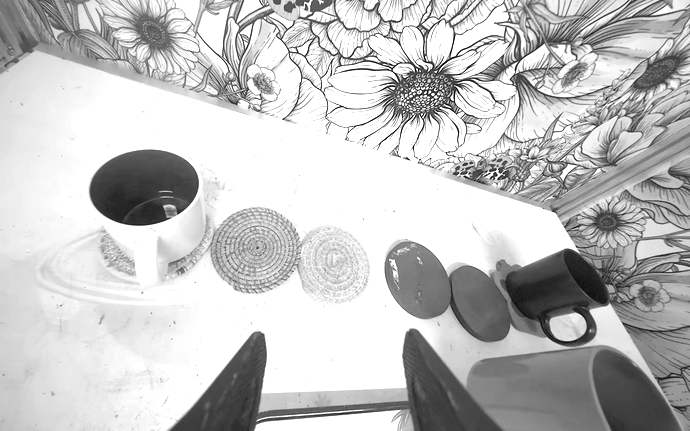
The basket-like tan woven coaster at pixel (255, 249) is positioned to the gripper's left.
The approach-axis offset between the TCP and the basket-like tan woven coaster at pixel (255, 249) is 8 inches.
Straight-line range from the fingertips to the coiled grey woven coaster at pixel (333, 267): 9 inches.
